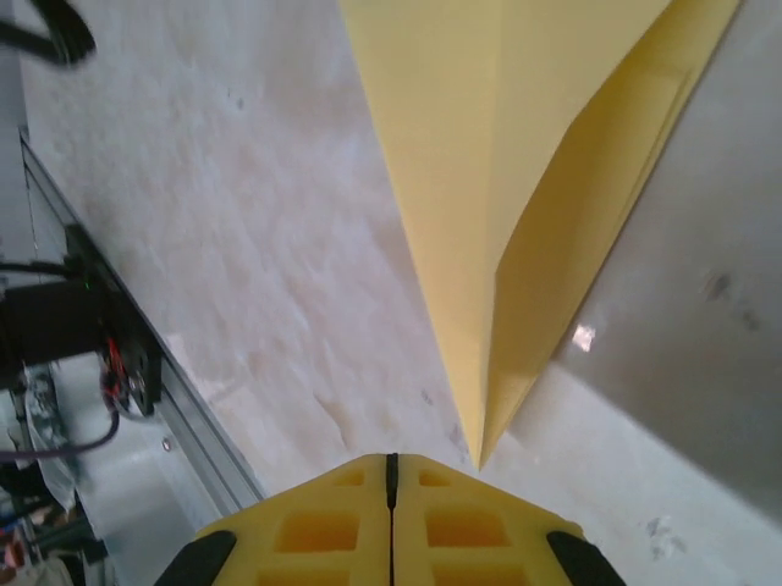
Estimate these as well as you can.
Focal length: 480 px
Is the target, the creased yellow paper sheet @ (526,112), left or right of where the fingers are?
right

What forward advance puts the fingertips level with the creased yellow paper sheet @ (526,112)?
4.5 centimeters

Quick one: in the hand's frame, is the creased yellow paper sheet @ (526,112) up or down from the tool line, and how far?
6.3 centimeters up

